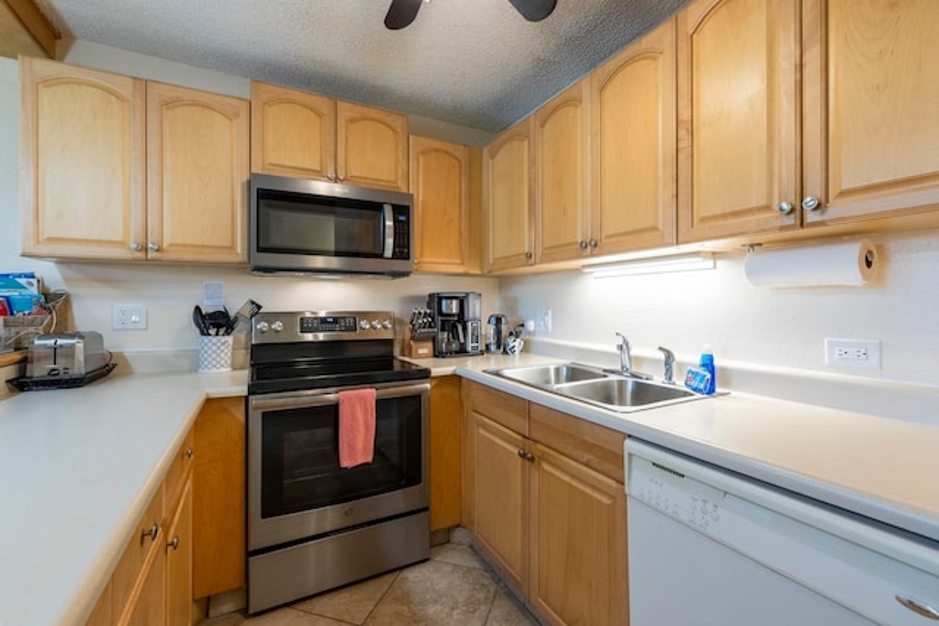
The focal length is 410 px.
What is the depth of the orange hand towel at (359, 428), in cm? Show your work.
Endpoints: (357, 389), (357, 466)
Physical span ≈ 32.8 cm
Span in the image = 466 - 389 = 77 px
Distance from the camera = focal length × physical span / span in the image = 410 × 32.8 / 77 = 174.6 cm
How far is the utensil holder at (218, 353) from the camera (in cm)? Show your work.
Endpoints: (215, 335), (215, 372)
Physical span ≈ 17.7 cm
Span in the image = 372 - 335 = 37 px
Distance from the camera = focal length × physical span / span in the image = 410 × 17.7 / 37 = 196.1 cm
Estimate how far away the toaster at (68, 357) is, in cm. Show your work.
Endpoints: (27, 358), (109, 355)
Physical span ≈ 30.6 cm
Span in the image = √((109 - 27)² + (358 - 355)²) = 82 px
Distance from the camera = focal length × physical span / span in the image = 410 × 30.6 / 82 = 153.0 cm
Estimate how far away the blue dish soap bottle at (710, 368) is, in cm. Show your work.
Endpoints: (704, 345), (711, 394)
Physical span ≈ 17.1 cm
Span in the image = √((711 - 704)² + (394 - 345)²) = 49 px
Distance from the camera = focal length × physical span / span in the image = 410 × 17.1 / 49 = 143.1 cm
